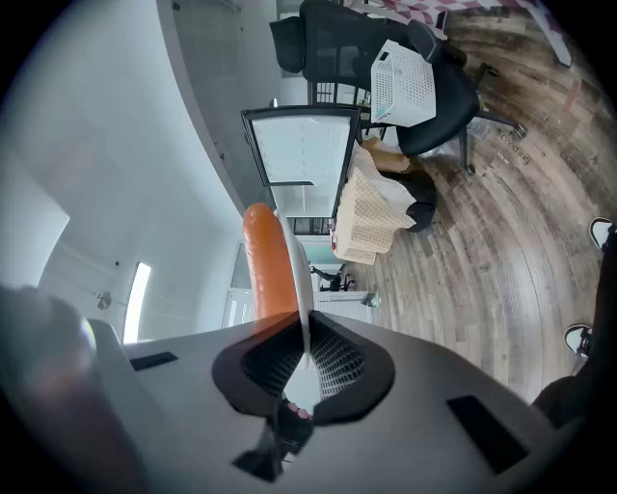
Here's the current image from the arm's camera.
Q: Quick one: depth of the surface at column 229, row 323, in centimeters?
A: 183.7
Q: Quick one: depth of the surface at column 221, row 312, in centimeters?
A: 185.4
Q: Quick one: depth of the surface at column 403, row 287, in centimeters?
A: 123.9
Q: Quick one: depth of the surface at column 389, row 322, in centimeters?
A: 140.6
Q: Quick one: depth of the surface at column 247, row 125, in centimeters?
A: 40.8
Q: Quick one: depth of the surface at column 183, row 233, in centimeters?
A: 191.1
